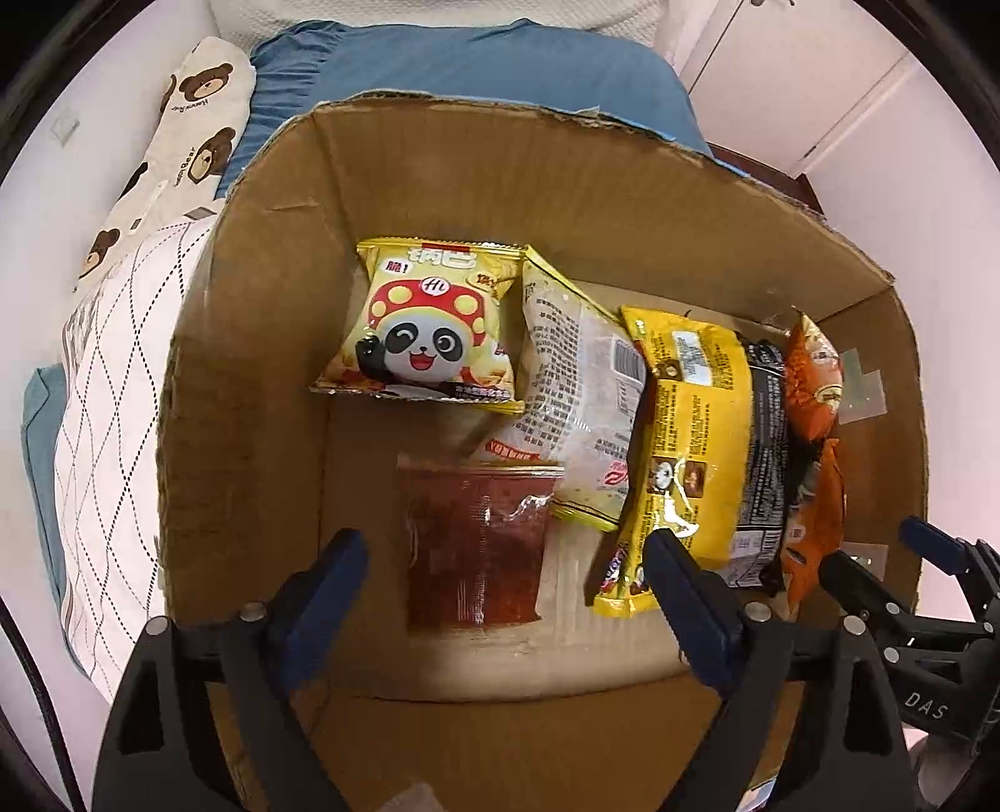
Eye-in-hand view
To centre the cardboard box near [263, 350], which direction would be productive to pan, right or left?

left

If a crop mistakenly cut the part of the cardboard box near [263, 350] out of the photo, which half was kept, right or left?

right

